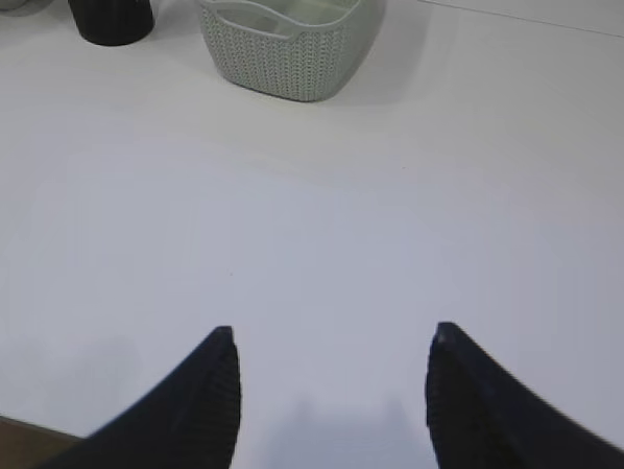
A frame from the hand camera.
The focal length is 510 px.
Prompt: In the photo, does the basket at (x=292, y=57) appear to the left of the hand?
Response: yep

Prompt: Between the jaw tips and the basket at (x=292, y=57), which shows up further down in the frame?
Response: the jaw tips

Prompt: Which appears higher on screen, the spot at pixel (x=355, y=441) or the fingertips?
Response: the fingertips

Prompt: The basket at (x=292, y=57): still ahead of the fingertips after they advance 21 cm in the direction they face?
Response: yep

